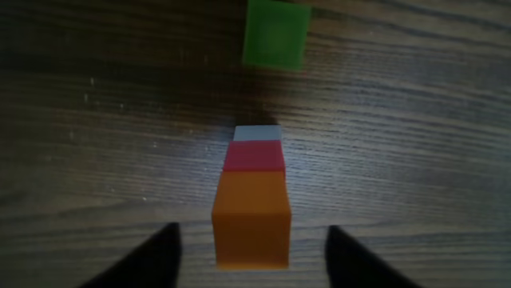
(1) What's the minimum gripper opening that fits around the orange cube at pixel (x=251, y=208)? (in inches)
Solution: around 1.0 inches
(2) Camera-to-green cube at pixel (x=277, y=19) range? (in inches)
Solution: around 4.2 inches
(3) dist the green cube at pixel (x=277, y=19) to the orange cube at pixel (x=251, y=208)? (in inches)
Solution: around 3.0 inches
